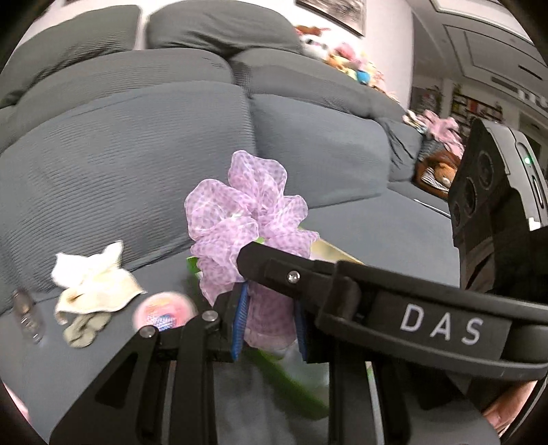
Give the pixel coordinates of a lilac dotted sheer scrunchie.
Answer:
[247, 219]

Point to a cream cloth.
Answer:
(92, 288)

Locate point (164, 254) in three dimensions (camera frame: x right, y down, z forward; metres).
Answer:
(-0.218, 0.061, 0.374)

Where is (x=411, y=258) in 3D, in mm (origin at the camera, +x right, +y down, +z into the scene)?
(326, 81, 421)

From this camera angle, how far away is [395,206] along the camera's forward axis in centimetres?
68.8

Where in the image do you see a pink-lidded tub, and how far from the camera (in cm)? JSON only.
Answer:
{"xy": [164, 310], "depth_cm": 16.1}

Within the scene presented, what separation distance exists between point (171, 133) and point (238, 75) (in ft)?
1.120

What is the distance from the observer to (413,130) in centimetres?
104.5

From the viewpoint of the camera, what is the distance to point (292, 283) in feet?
0.245

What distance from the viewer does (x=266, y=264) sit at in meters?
0.087

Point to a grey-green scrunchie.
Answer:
[84,330]

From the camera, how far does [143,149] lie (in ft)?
0.977

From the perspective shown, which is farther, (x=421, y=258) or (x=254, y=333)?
(x=421, y=258)

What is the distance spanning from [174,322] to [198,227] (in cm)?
9.7

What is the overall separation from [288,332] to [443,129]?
1.597 metres

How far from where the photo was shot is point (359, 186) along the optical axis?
0.695 meters

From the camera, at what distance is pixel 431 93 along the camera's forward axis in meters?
2.538

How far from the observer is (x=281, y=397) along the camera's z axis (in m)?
0.178

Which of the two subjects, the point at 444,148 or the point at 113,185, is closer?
the point at 113,185

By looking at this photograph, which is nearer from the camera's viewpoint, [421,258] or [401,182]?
[421,258]

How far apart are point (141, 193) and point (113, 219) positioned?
0.231 feet
